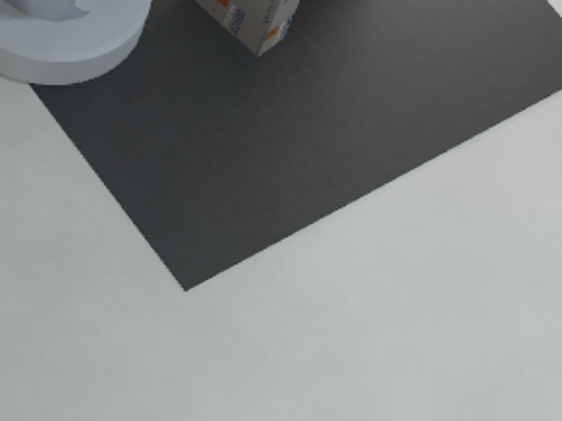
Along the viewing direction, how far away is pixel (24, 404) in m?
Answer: 1.51 m, roughly.
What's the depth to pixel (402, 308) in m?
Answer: Maybe 1.61 m.
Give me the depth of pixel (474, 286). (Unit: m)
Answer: Roughly 1.63 m from the viewpoint.
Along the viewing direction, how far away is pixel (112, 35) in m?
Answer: It's roughly 1.62 m from the lens.
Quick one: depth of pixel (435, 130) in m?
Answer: I'd say 1.69 m.
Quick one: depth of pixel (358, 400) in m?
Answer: Around 1.57 m.
